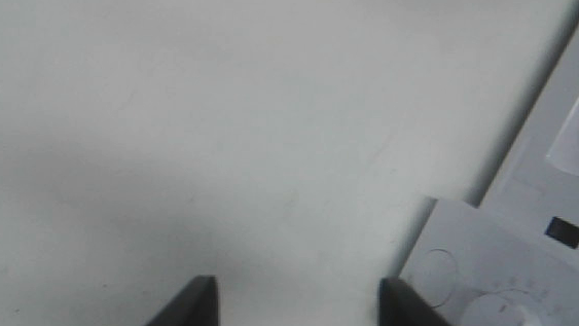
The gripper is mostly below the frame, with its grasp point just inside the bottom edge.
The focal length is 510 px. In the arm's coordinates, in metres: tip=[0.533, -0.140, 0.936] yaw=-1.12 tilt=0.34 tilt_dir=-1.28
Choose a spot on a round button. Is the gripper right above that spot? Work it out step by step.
Round button: at (435, 275)
Spot straight below the gripper: (181, 111)
Offset right in the image ≈ 0.146 m
Offset up in the image ≈ -0.109 m
Image right, in the arm's axes = (cos(yaw), sin(yaw)) = (cos(-1.12), sin(-1.12)) = (0.436, -0.900)
Image up, in the arm's axes = (-sin(yaw), cos(yaw)) = (0.900, 0.436)
Move = offset right × image right + offset up × image up = 0.146 × (0.436, -0.900) + (-0.109) × (0.900, 0.436) = (-0.034, -0.179) m
Target = tip + move = (0.533, -0.140) + (-0.034, -0.179) = (0.499, -0.319) m
Distance to move = √((-0.034)² + (-0.179)²) = 0.182 m
Lined up (within 0.02 m)? 0.182 ≥ 0.02, so no
